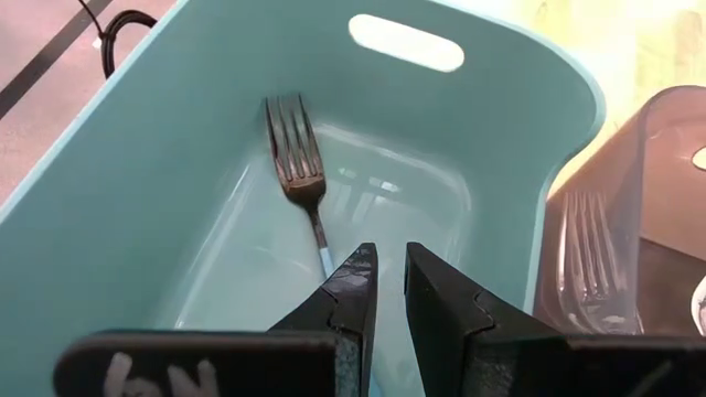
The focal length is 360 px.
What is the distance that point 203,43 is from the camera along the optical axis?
4.71 inches

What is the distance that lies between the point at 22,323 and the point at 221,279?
2.66 inches

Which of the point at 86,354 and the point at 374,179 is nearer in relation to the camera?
the point at 86,354

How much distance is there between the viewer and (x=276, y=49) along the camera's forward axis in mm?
156

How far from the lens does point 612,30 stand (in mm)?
220

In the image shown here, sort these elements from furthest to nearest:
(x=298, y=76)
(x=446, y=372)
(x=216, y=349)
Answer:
(x=298, y=76), (x=446, y=372), (x=216, y=349)

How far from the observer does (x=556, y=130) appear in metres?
0.12

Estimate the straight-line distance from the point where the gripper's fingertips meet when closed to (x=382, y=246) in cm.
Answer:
5.3

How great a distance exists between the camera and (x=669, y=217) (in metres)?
0.17

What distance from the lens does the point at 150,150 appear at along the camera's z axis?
0.11m

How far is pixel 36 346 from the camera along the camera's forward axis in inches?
3.65

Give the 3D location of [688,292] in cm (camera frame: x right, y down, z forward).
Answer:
(15.3, 4.2, 16.3)

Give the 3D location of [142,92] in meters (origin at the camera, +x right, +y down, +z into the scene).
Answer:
(-0.061, -0.032, 0.102)

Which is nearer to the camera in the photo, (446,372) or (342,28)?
(446,372)

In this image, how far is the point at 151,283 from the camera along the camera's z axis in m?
0.13

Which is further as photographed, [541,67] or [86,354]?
[541,67]

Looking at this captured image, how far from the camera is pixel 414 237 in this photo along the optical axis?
0.544 feet

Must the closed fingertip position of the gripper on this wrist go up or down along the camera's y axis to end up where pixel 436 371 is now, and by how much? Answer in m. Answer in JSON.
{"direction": "down", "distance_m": 0.019}

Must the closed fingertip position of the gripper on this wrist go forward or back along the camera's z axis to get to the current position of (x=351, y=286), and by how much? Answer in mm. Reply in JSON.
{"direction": "back", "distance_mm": 33}

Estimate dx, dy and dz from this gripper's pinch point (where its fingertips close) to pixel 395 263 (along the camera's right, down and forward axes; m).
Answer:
(0.008, 0.008, 0.051)

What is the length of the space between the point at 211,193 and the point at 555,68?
0.458ft

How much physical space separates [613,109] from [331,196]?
16.7 centimetres

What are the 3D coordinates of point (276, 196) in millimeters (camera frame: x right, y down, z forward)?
(-37, -3, 167)

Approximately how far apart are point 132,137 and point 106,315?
5.8 cm

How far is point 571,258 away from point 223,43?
0.551 ft

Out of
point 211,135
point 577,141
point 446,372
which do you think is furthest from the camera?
point 211,135

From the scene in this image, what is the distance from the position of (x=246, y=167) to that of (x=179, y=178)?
4.3cm
